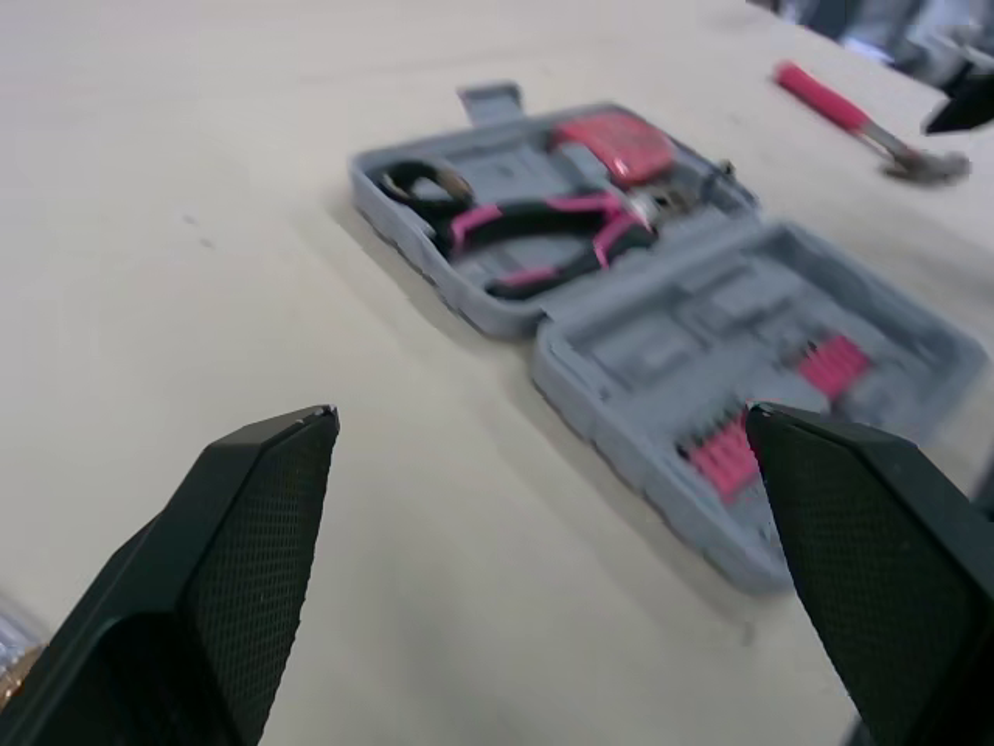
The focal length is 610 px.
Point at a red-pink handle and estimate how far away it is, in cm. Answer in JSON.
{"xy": [823, 100], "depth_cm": 52.0}
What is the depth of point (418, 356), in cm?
22.5
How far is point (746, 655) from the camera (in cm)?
16.8
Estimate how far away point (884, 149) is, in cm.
48.8
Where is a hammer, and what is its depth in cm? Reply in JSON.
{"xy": [909, 163], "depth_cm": 46.8}
